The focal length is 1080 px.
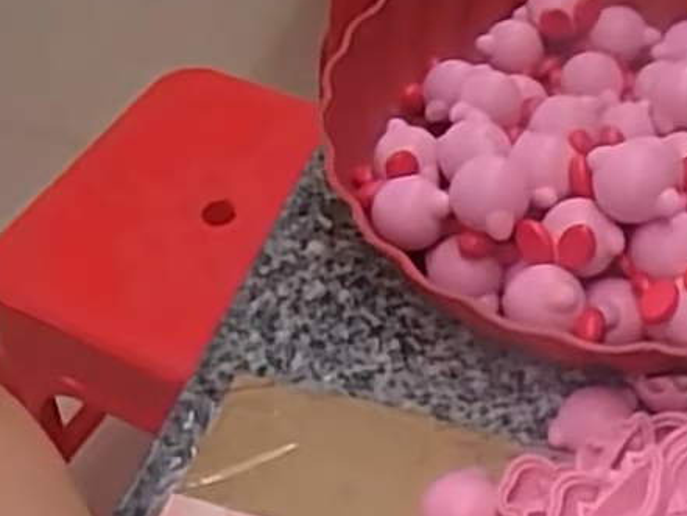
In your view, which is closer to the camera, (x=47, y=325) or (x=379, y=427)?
(x=379, y=427)

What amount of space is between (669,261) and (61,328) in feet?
1.64

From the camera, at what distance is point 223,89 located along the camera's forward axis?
89.5 centimetres

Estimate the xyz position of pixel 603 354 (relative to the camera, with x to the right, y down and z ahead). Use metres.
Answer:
(0.088, 0.032, 0.361)

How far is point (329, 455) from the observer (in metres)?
0.39

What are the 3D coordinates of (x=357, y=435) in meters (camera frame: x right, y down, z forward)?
(0.005, 0.064, 0.394)

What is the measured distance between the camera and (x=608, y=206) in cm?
38.2

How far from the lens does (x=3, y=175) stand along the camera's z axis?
5.638 feet

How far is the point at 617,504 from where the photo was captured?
33.6cm

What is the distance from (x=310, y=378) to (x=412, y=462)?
54 mm

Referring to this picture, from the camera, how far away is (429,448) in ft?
1.27

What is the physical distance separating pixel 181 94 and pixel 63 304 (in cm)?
21.4

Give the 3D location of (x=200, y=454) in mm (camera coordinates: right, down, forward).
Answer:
(-51, 69, 391)

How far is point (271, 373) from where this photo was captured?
16.37 inches

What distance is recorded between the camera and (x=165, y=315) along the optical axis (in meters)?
0.78

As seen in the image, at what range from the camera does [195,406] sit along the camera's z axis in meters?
0.41

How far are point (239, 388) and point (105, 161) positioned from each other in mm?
481

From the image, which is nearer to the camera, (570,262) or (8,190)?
(570,262)

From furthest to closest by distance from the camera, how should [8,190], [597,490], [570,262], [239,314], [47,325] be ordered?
1. [8,190]
2. [47,325]
3. [239,314]
4. [570,262]
5. [597,490]

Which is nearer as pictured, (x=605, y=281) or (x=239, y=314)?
(x=605, y=281)

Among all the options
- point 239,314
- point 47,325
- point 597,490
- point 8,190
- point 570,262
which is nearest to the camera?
point 597,490

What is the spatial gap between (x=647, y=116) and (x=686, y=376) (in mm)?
128

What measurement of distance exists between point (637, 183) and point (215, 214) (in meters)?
0.49
